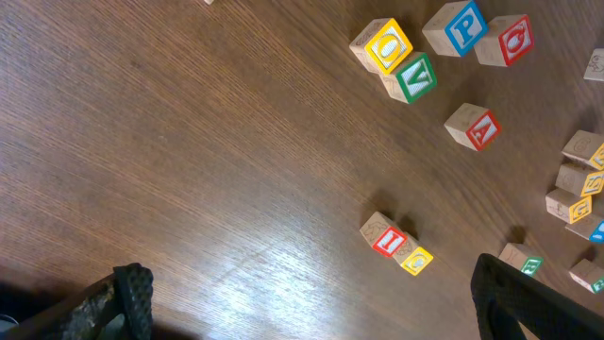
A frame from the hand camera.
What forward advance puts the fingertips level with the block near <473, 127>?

approx. 0.198 m

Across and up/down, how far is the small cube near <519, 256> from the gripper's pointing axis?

0.278 m to the right; 0.197 m down

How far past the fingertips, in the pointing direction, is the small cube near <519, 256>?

approx. 0.230 m

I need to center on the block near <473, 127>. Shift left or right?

right

